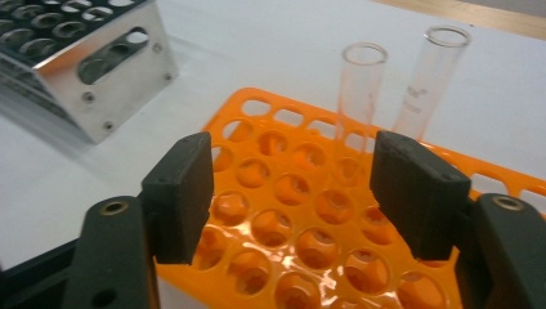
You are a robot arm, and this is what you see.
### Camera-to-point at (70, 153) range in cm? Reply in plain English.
Roughly 21.9 cm from the viewpoint.

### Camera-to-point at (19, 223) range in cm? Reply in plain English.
Roughly 18.6 cm from the viewpoint.

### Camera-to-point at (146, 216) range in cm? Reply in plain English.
Roughly 7.0 cm from the viewpoint.

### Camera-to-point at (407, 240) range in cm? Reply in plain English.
Roughly 8.0 cm from the viewpoint.

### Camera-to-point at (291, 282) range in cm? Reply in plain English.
Roughly 11.7 cm from the viewpoint.

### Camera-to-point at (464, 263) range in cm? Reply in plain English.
Roughly 6.7 cm from the viewpoint.

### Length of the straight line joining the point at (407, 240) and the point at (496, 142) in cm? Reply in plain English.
Close to 19.4 cm.

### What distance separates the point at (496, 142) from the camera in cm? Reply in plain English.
Approximately 21.6 cm.

